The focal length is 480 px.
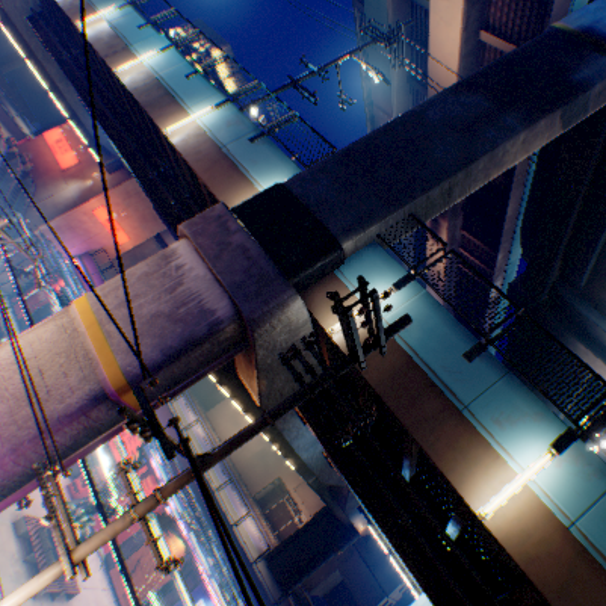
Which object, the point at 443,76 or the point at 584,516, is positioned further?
the point at 443,76

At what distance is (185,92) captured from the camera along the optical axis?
18.2m

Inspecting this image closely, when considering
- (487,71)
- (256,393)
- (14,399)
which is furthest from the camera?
(487,71)

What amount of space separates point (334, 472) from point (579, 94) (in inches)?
680

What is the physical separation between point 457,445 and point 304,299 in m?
5.02

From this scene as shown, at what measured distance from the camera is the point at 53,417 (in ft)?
36.4

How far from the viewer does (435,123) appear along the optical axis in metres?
13.7

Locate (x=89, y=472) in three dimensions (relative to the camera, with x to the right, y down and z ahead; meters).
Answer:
(-7.64, 6.17, 18.91)

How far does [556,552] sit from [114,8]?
1037 inches

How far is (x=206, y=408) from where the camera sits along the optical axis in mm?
59334

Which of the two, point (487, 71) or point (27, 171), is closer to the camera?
point (487, 71)

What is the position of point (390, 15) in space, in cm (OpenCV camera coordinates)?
(472, -1521, 2497)

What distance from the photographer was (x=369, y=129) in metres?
37.3

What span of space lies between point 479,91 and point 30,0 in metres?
30.7

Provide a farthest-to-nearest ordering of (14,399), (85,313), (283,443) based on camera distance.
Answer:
1. (283,443)
2. (85,313)
3. (14,399)

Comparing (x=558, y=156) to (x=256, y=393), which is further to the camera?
(x=558, y=156)

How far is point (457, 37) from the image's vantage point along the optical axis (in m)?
21.2

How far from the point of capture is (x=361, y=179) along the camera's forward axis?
1308 cm

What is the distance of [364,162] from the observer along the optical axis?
13410 mm

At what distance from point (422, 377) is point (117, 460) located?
28.7 m

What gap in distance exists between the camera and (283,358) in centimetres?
812

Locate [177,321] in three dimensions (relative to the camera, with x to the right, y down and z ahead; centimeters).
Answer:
(-283, 41, 1170)

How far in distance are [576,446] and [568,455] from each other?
25cm
